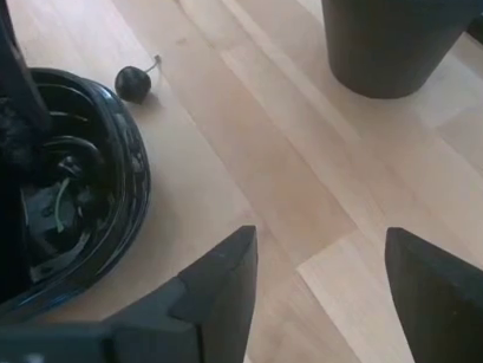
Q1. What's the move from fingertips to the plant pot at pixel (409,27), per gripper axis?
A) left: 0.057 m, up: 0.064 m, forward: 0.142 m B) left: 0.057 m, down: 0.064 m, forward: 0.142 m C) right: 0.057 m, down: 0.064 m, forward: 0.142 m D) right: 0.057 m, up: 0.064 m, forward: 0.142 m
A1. D

